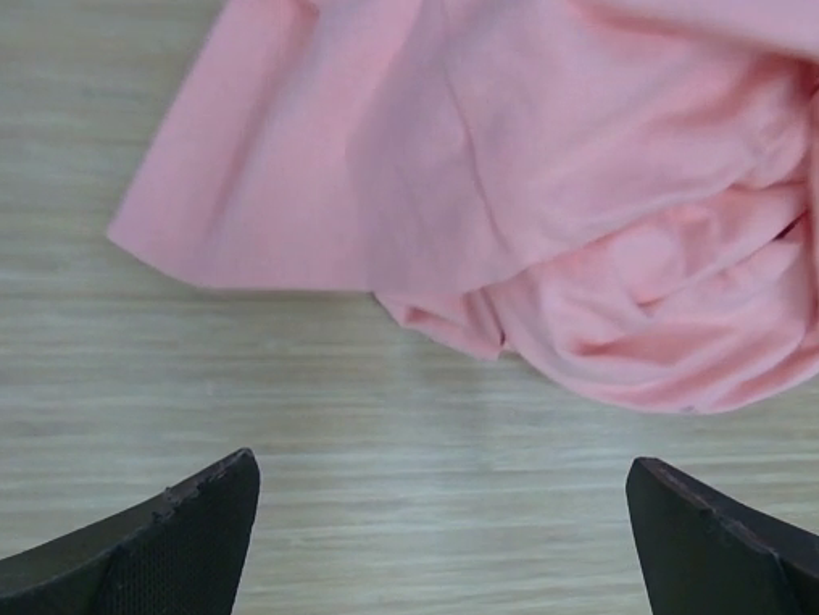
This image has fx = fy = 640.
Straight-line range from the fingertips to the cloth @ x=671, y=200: 15 cm.
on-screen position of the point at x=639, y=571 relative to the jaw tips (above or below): Below.
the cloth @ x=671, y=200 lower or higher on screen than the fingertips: Higher.
